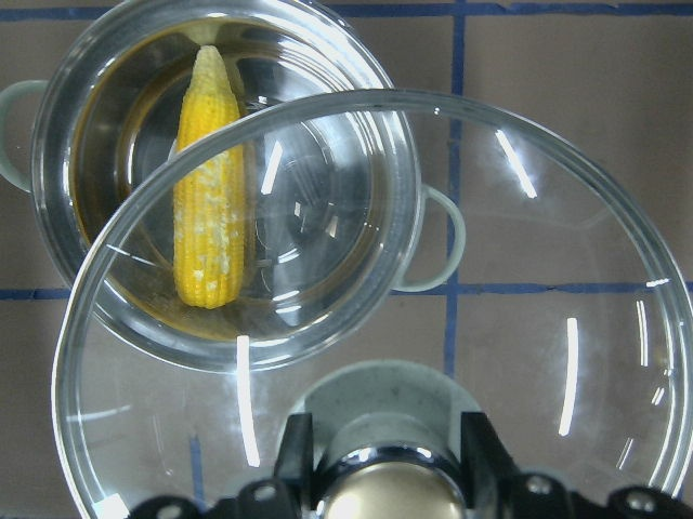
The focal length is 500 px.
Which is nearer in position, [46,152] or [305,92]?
[46,152]

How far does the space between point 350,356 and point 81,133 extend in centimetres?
28.6

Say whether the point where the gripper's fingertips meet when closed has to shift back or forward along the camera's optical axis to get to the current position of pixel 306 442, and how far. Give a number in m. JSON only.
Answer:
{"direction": "back", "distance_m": 0.019}

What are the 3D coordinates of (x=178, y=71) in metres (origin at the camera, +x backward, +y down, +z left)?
(-0.351, -0.131, 0.119)

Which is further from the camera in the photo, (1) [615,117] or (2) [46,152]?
(1) [615,117]

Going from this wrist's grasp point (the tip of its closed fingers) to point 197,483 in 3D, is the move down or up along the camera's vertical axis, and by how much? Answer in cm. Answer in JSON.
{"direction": "down", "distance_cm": 12.3}

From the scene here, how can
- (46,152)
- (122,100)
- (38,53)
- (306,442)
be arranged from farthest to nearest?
1. (38,53)
2. (122,100)
3. (46,152)
4. (306,442)

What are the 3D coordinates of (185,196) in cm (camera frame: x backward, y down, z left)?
(-34.5, -4.3, 11.1)

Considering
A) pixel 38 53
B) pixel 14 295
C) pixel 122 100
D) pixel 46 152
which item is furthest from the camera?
pixel 14 295

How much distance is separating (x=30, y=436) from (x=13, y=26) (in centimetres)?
37.4

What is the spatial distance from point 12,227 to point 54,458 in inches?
9.02

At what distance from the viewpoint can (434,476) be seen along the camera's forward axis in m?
0.131

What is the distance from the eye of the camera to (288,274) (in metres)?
0.396

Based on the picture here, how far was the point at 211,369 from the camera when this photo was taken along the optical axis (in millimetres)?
344

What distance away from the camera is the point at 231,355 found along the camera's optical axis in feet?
1.117

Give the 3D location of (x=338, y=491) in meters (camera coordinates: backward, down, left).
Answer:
(-0.131, 0.060, 0.003)

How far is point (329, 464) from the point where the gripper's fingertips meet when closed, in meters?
0.029

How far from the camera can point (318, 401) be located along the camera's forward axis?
15.4cm

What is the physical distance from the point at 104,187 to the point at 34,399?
26.1cm

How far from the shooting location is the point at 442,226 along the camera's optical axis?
1.471 feet

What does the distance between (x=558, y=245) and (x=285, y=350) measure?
267 mm

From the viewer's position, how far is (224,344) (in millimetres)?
345

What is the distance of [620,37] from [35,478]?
67.6cm

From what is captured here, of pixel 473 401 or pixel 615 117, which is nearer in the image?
pixel 473 401

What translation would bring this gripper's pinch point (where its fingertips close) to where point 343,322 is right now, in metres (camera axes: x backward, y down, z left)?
(-0.171, -0.016, 0.015)

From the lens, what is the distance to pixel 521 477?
0.376 ft

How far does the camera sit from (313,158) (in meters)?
0.392
